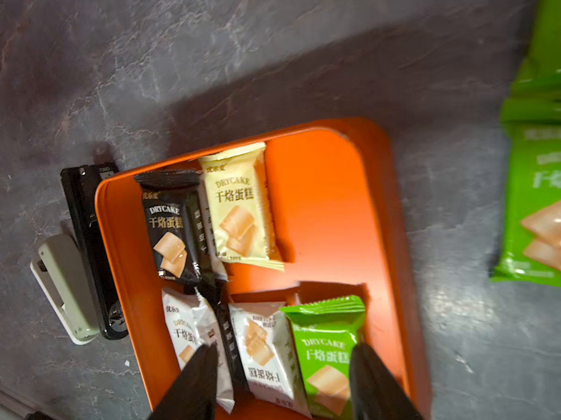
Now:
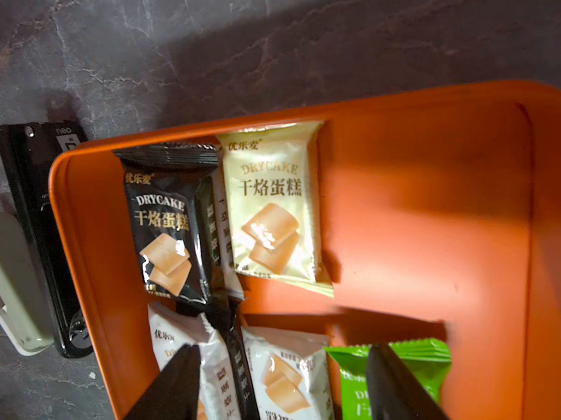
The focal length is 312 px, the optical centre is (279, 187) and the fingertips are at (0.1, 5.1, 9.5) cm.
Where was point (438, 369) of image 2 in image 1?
[356, 316]
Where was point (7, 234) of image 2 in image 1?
[66, 248]
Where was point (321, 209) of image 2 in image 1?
[270, 208]
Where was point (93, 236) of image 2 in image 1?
[124, 241]
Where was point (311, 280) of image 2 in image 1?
[266, 258]
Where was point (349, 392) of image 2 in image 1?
[299, 341]
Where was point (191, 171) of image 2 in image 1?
[183, 187]
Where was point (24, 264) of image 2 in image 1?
[78, 272]
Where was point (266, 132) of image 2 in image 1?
[230, 158]
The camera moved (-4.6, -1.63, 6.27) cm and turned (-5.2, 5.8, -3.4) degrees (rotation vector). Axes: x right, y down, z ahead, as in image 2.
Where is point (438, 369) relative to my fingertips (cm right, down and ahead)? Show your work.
In image 1: (356, 316)
Lens distortion: small
With the camera's turn undone = (356, 316) rotated by (5.2, -5.8, 3.4) degrees = (315, 285)
Parallax in x = 315 - 438 = -123 px
Pixels from centre = 315 - 279 = 36 px
Depth = (focal length * move right - pixels from centre * move ahead) / parallax = (312 * (-4.6) - 36 * 6.27) / (-123) = (-1435.2 - 225.72) / (-123) = -1660.92 / (-123) = 13.5 cm
Right of the camera ≈ 6.9 cm
Down from the camera ≈ 7.3 cm
Offset = (right, down, depth) - fingertips = (6.9, 7.3, 13.5) - (0.1, 5.1, 9.5) = (6.8, 2.2, 4.0) cm
Between the fingers? no
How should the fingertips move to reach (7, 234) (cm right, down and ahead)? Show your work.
In image 1: (66, 248)
Lens distortion: small
With the camera's turn undone = (66, 248) rotated by (5.2, -5.8, 3.4) degrees = (16, 208)
Parallax in y = 208 - 234 = -26 px
Pixels from centre = 208 - 187 = 21 px
Depth = (focal length * move down - pixels from centre * move ahead) / parallax = (312 * (-1.63) - 21 * 6.27) / (-26) = (-508.56 - 131.67) / (-26) = -640.23 / (-26) = 24.6 cm
Right of the camera ≈ -21.5 cm
Down from the camera ≈ 3.5 cm
Offset = (right, down, depth) - fingertips = (-21.5, 3.5, 24.6) - (0.1, 5.1, 9.5) = (-21.6, -1.6, 15.1) cm
Between the fingers? no
